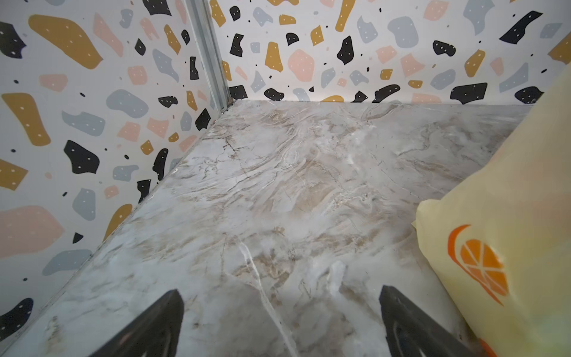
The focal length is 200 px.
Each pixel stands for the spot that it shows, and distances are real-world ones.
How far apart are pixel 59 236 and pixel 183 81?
305 millimetres

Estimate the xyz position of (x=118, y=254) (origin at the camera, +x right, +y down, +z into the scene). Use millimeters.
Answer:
(-174, 66, 212)

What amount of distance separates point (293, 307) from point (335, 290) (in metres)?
0.038

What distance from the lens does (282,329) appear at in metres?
0.153

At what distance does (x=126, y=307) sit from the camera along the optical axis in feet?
0.571

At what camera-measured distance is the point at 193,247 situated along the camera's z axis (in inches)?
8.22

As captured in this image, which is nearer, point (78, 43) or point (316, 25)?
point (78, 43)

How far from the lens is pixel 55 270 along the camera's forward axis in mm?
233

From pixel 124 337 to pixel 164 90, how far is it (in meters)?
0.394

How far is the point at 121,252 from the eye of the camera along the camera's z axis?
0.701 feet

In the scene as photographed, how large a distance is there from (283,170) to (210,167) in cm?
11.3

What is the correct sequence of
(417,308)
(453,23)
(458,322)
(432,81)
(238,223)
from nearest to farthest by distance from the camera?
(417,308) → (458,322) → (238,223) → (453,23) → (432,81)

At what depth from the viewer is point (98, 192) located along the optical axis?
271 mm

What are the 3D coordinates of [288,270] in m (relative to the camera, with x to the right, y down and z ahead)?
(0.006, 0.072, 0.184)

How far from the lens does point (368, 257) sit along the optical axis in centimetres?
18.6

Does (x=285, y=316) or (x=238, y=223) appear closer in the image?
(x=285, y=316)

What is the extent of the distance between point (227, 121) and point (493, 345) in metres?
0.424

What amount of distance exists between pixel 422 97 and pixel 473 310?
418 millimetres

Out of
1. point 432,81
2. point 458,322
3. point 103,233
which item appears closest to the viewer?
point 458,322

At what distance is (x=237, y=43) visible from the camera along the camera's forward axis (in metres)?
0.432

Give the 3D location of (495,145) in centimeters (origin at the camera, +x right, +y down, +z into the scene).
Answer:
(29.8, -5.5, 28.0)

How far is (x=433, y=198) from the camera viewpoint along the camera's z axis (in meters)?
0.226
